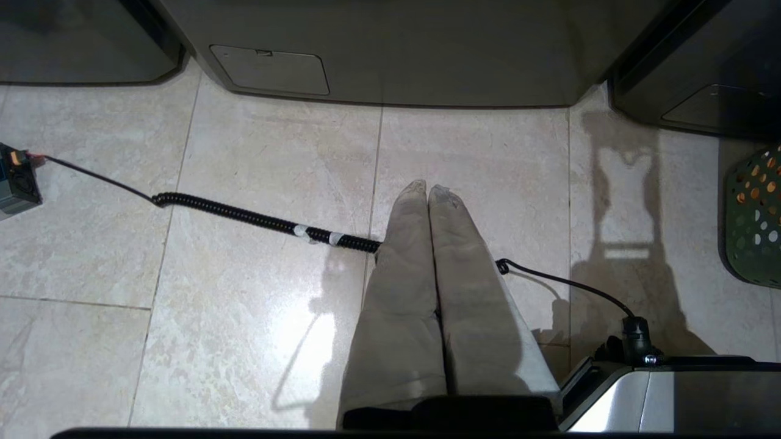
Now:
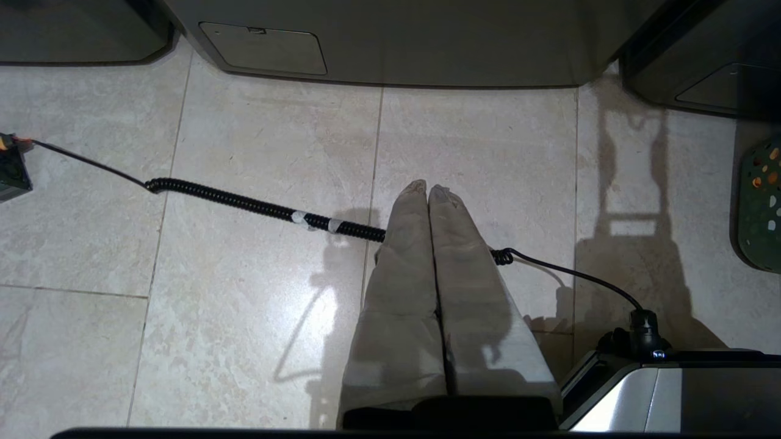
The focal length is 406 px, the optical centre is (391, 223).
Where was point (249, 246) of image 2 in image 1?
[252, 258]
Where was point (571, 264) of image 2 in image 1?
[566, 276]
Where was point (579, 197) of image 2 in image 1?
[573, 212]
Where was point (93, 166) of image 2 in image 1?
[101, 180]
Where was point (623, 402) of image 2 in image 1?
[617, 404]
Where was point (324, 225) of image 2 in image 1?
[325, 238]
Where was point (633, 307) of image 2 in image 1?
[626, 314]
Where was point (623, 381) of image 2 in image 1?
[617, 384]
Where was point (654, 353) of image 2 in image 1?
[646, 359]
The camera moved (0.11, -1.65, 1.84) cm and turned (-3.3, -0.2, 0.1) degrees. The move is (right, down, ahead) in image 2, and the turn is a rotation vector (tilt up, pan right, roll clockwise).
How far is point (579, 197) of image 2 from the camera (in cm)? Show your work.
In image 1: (573, 212)
Lens distortion: small
Corrected for the turn = (573, 212) rotated by (3.3, 0.2, -0.1) degrees = (575, 188)
Disparity in y = 188 - 197 = -9 px, too small to triangulate
Depth by eye ≈ 65.8 cm
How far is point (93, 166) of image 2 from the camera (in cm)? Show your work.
In image 1: (101, 180)
Lens distortion: small
Corrected for the turn = (101, 180) rotated by (3.3, 0.2, -0.1) degrees = (101, 157)
Disparity in y = 157 - 166 = -9 px, too small to triangulate
Depth by eye ≈ 65.7 cm
